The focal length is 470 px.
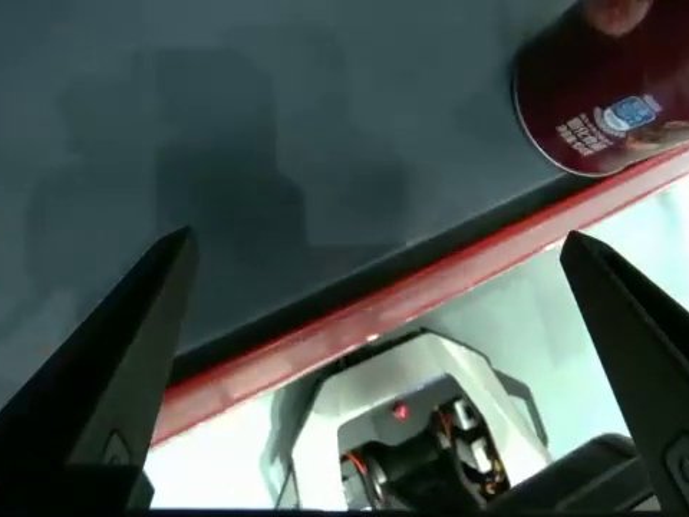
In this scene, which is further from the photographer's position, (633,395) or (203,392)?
(203,392)

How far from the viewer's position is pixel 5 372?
5.61 inches

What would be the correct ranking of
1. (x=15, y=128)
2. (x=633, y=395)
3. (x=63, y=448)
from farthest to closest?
(x=15, y=128) > (x=633, y=395) > (x=63, y=448)

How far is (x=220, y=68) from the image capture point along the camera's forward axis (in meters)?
0.169

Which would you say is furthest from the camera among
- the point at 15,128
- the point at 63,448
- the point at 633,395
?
the point at 15,128

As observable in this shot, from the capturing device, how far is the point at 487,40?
0.196m

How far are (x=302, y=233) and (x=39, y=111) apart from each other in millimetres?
94

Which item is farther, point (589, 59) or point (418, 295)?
point (418, 295)

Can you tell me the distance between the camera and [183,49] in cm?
16.7

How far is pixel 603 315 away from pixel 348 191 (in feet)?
0.316

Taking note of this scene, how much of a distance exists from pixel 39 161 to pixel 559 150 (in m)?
0.187

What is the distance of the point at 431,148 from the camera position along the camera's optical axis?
0.605 feet

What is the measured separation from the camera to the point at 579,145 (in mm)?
179

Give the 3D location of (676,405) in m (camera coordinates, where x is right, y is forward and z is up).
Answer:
(0.060, 0.083, -0.026)

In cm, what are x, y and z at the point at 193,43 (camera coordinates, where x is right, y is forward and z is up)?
(-5.4, 16.8, 7.6)

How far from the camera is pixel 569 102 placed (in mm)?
168

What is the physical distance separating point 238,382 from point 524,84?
0.514 ft

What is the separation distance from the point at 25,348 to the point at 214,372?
0.189ft

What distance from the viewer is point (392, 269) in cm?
17.7

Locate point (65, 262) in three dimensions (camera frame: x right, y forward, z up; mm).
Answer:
(-89, 150, -1)

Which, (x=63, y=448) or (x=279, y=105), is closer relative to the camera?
(x=63, y=448)

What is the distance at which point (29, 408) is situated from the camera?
7.3 centimetres

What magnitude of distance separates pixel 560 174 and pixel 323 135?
0.101 meters
